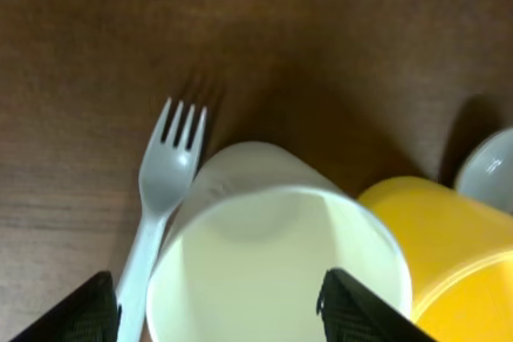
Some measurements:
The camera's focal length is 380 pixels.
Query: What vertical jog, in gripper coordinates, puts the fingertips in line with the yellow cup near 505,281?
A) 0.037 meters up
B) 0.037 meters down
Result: B)
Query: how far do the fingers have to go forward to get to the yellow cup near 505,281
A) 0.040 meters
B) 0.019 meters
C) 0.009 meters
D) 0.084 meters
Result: A)
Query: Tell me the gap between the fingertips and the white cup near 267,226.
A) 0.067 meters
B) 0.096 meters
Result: B)
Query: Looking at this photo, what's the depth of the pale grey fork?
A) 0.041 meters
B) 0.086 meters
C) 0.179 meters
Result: C)
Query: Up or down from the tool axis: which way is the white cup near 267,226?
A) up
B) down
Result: B)
